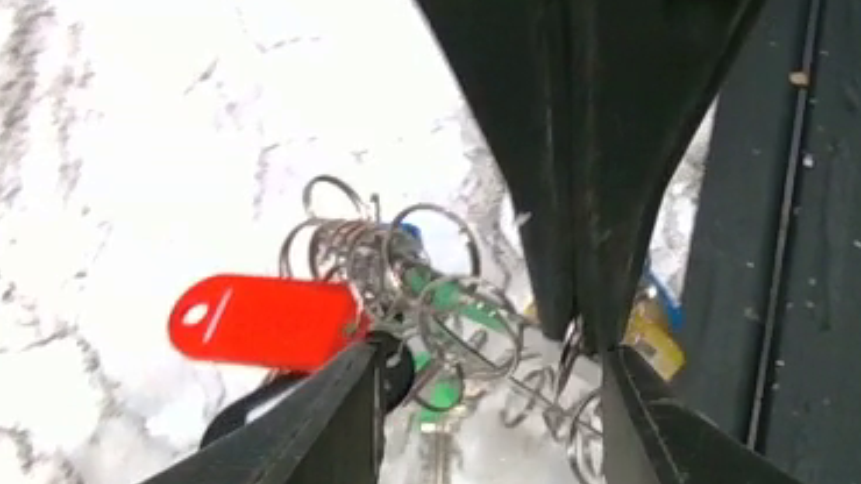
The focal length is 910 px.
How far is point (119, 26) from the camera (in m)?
0.343
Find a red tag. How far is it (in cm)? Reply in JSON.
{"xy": [231, 319], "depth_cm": 20.1}
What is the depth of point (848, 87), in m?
0.367
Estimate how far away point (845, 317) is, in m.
0.338
